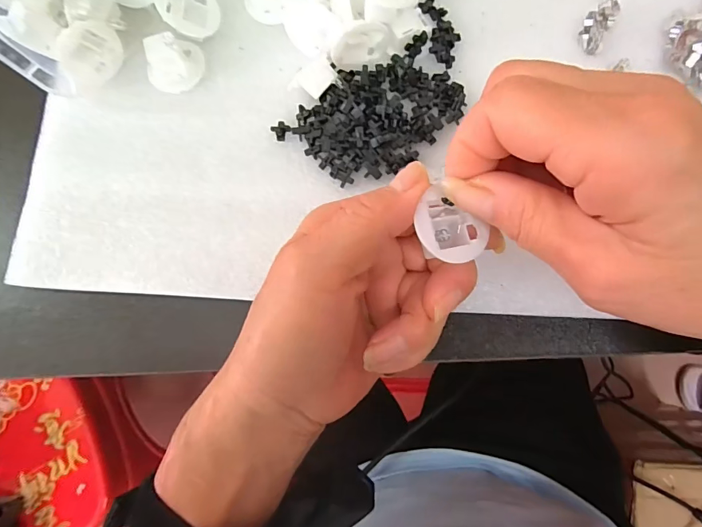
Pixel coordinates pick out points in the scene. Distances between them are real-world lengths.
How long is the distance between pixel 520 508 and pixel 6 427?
0.64 m

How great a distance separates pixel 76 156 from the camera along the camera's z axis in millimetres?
264

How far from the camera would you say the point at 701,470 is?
1.349 ft

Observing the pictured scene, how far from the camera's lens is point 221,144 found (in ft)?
0.84

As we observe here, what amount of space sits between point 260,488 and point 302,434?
0.099 ft

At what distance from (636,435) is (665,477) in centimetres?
16.4

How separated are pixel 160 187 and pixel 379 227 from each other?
0.509 feet

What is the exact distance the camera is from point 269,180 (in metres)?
0.24

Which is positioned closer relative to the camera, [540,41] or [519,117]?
[519,117]

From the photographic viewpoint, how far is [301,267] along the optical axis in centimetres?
15.6

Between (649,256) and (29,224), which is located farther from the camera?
(29,224)

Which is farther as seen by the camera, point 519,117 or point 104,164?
point 104,164

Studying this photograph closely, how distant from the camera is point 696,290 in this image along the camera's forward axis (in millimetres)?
106

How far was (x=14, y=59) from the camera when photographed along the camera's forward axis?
0.24 metres

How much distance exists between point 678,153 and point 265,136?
20.4 cm

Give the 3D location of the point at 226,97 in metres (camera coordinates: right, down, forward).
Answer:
(-0.069, -0.096, 0.260)

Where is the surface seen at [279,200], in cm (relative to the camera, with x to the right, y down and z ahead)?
(-3.7, -3.4, 24.0)

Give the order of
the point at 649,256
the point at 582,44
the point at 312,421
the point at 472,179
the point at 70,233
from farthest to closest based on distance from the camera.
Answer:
1. the point at 70,233
2. the point at 582,44
3. the point at 312,421
4. the point at 472,179
5. the point at 649,256

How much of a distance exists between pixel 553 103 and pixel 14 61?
0.854ft

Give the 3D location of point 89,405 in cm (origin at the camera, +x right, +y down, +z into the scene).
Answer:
(-33.1, 18.3, 60.3)

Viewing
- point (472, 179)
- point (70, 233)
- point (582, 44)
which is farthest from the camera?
point (70, 233)

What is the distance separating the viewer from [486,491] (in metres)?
0.30

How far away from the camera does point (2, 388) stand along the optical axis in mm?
614
